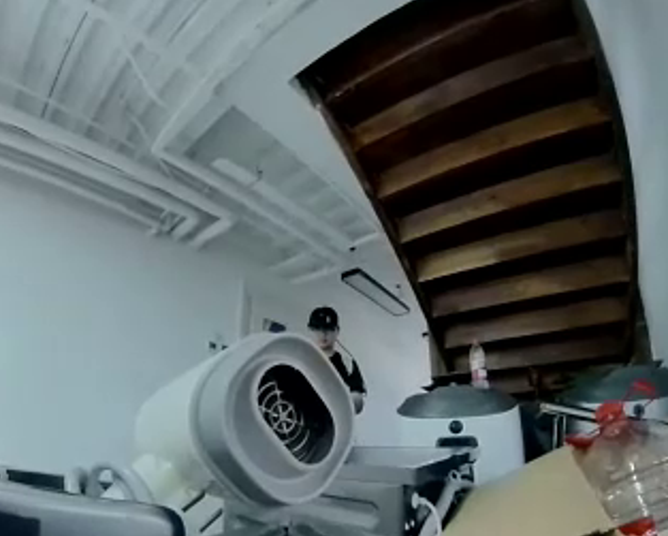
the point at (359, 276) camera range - 2.892 meters
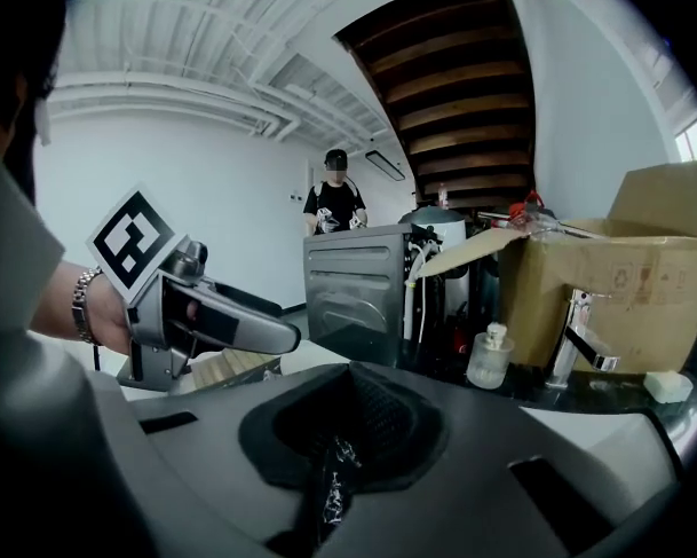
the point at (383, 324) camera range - 0.580 meters
